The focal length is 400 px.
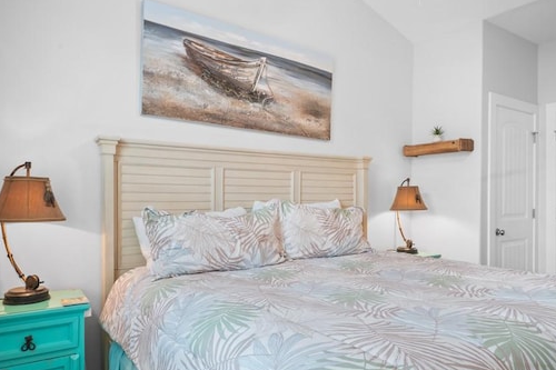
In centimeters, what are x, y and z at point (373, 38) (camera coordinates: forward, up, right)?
(368, 135, 88)

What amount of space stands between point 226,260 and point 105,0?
1.69 m

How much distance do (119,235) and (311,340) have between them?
5.59ft

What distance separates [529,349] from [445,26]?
3.29 metres

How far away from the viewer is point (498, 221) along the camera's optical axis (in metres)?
3.43

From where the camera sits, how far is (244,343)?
1071 mm

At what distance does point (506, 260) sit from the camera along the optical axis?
3.43 metres

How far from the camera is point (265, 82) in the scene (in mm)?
3006

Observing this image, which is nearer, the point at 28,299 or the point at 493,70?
the point at 28,299

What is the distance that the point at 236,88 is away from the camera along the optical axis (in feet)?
9.41

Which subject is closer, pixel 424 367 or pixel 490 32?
pixel 424 367

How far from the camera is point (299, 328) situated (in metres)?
1.09

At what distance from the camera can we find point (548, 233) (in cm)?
369

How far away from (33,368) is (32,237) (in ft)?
2.32

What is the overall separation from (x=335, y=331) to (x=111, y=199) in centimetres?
170

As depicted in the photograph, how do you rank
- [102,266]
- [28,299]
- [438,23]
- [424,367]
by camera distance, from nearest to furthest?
1. [424,367]
2. [28,299]
3. [102,266]
4. [438,23]

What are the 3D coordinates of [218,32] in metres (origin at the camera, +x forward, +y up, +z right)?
(2.80, 1.04, -0.40)

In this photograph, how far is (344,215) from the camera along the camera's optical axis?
274cm

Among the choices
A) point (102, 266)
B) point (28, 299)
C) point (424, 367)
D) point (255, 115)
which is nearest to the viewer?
point (424, 367)

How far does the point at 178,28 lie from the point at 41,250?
1565mm

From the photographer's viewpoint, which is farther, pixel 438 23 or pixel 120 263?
pixel 438 23

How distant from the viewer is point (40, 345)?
1782 millimetres

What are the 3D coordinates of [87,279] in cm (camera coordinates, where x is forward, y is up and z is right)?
(230, -54, -109)
